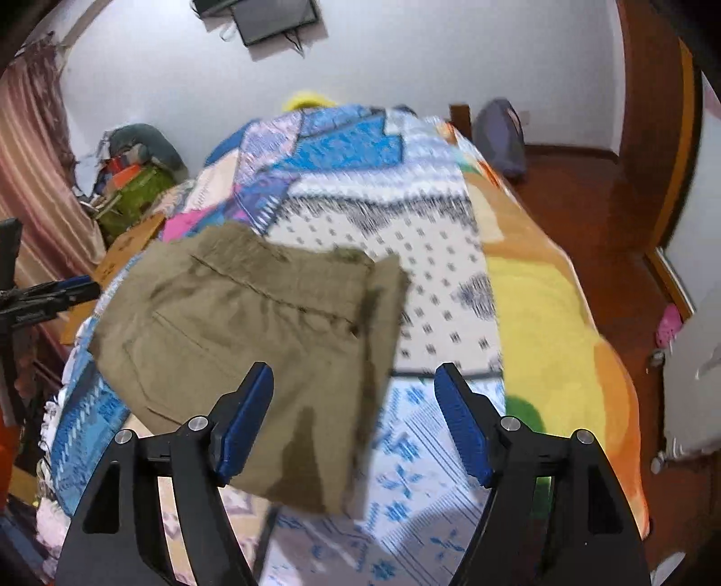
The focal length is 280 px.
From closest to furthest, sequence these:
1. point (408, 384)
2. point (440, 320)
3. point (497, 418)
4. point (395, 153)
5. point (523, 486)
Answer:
point (523, 486) < point (497, 418) < point (408, 384) < point (440, 320) < point (395, 153)

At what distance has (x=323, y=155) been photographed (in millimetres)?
460

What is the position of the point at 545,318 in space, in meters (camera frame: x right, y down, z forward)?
(0.153, 0.015, 0.183)

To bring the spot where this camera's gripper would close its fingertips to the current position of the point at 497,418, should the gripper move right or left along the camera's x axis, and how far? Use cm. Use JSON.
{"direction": "right", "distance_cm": 4.5}

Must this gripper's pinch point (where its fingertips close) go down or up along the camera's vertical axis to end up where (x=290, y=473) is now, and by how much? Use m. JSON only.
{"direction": "down", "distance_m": 0.055}

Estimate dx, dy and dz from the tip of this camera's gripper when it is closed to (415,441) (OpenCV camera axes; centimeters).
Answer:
(3.6, 4.8, 1.8)

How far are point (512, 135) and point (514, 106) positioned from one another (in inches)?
13.01

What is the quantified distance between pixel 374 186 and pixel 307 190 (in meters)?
0.086

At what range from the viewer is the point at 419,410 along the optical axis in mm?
161

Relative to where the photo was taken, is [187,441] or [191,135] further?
[191,135]

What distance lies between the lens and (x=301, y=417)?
145mm

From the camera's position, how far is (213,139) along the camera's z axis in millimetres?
1335

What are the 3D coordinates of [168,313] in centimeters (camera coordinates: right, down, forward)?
(-14.7, 1.1, 18.7)

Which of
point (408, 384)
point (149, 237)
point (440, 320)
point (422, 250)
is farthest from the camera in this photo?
point (149, 237)

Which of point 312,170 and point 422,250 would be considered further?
point 312,170

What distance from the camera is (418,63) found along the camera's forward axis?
1014 mm

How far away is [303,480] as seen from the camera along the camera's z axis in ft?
0.399

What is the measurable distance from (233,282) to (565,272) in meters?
0.319

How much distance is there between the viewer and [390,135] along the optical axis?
1.453 feet

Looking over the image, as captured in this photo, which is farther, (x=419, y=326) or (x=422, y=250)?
(x=422, y=250)

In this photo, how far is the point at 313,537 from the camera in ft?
0.366

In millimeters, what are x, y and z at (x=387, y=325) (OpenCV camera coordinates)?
(24, 18, 189)

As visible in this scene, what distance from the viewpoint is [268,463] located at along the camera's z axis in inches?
4.98

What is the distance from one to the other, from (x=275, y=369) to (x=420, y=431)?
97 mm

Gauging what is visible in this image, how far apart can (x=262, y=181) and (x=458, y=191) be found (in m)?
0.274

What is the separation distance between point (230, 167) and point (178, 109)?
1.198 metres

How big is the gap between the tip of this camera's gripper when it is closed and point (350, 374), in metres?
0.033
